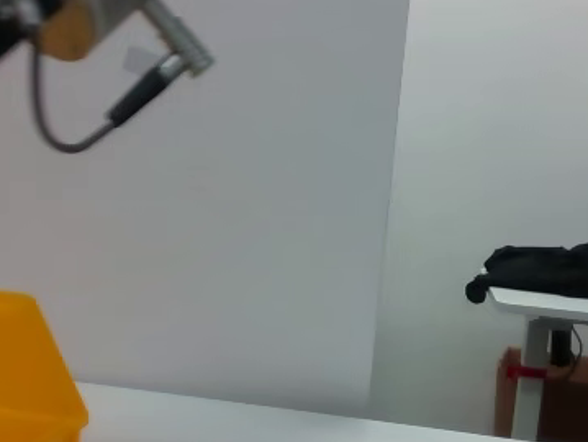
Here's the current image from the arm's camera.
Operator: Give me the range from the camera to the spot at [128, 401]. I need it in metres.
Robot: Roughly 0.764 metres from the viewpoint.
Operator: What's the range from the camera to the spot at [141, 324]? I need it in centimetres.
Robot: Maybe 81.5 centimetres.
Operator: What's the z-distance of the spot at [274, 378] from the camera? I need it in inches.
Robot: Approximately 31.6 inches.
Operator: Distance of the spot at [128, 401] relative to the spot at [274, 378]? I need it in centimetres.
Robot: That's roughly 11.9 centimetres.
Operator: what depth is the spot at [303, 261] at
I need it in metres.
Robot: 0.794 metres, roughly.
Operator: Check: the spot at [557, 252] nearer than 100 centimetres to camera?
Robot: no
